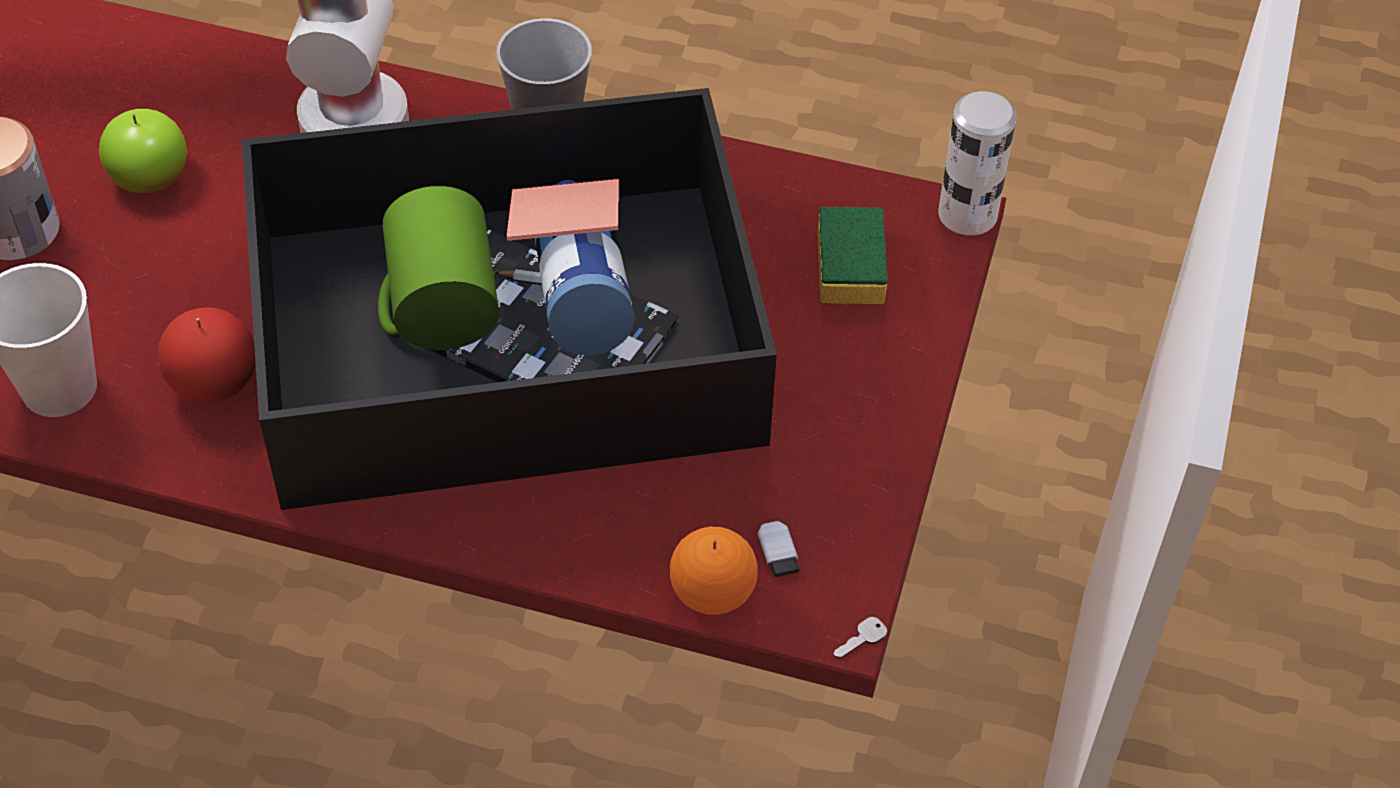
Tell me the depth offset from the can at x=976, y=162 to the surface at x=755, y=691.
0.48 metres.
I'm wondering how far the can at x=976, y=162 is from the sponge at x=852, y=255.
0.13 metres.
Tell me the distance between the bottle at x=585, y=290 and the surface at x=33, y=331.
0.47 metres.
